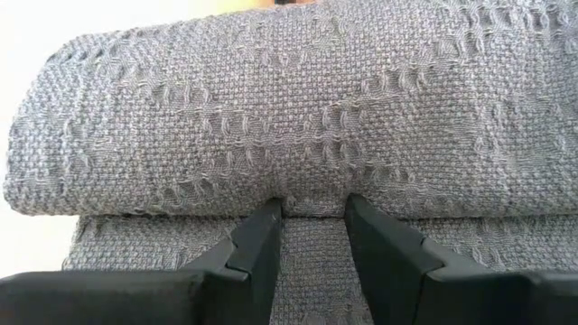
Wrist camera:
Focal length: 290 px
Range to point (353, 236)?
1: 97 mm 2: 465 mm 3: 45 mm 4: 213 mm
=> 1
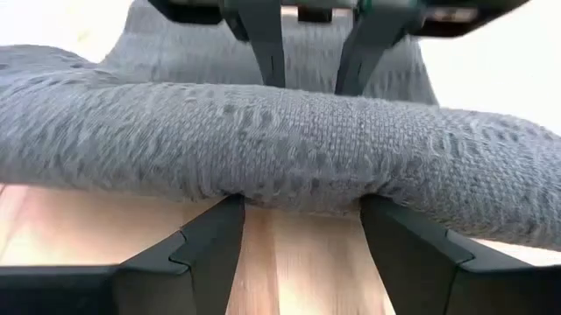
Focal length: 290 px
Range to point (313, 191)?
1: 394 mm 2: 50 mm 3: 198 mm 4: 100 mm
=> 4
